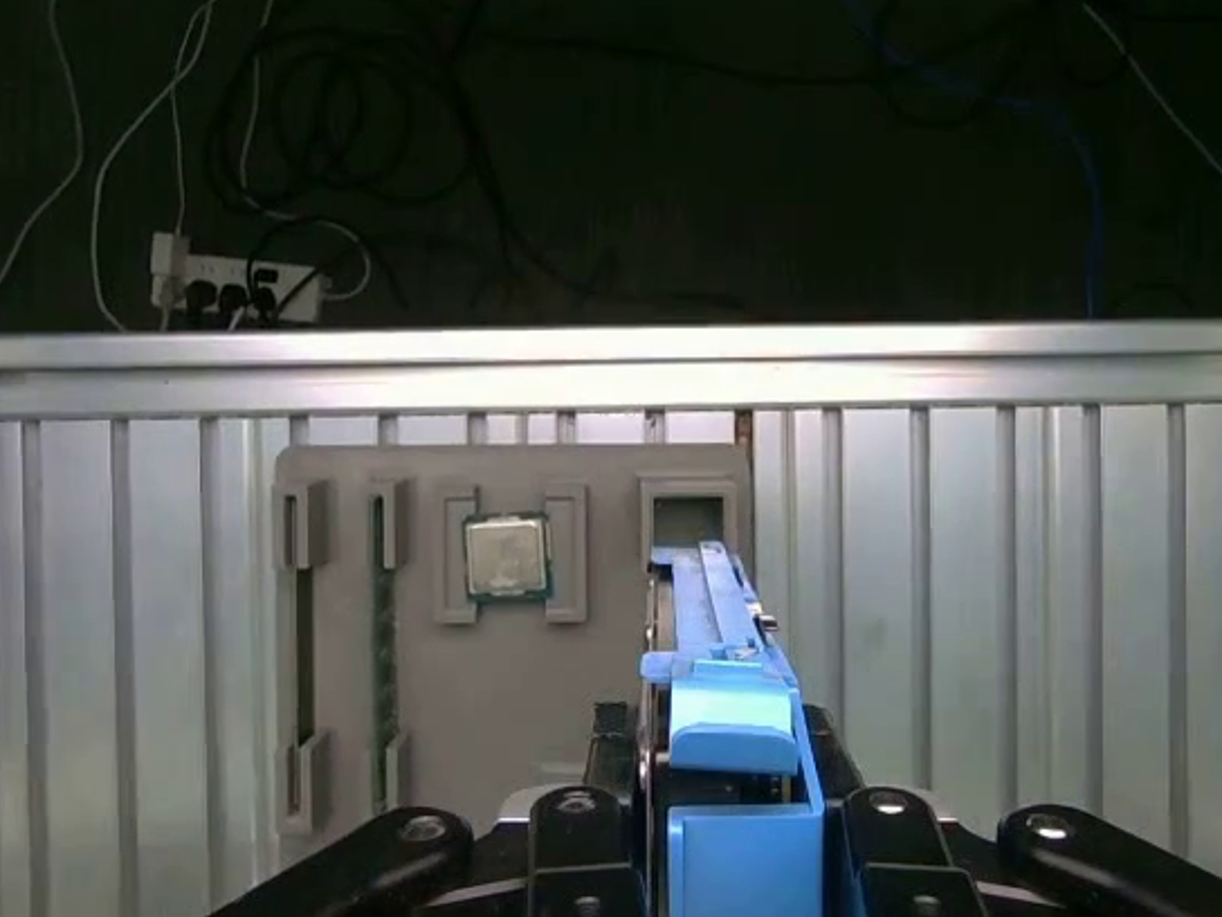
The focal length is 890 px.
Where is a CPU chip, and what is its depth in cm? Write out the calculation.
Position in the image: (506, 556)
Edge pixels: (504, 516), (507, 597)
Size in the image = sqrt((507 - 504)^2 + (597 - 516)^2) = 81 px
True size ≈ 3.4 cm
Depth = focal length * true size / size in the image = 890 * 3.4 / 81 = 37.4 cm
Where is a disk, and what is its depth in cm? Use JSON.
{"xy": [717, 598], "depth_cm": 18.9}
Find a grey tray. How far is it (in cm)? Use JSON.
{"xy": [515, 722], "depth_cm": 38.7}
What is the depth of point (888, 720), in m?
0.399
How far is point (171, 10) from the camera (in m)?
1.199
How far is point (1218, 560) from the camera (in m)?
0.403
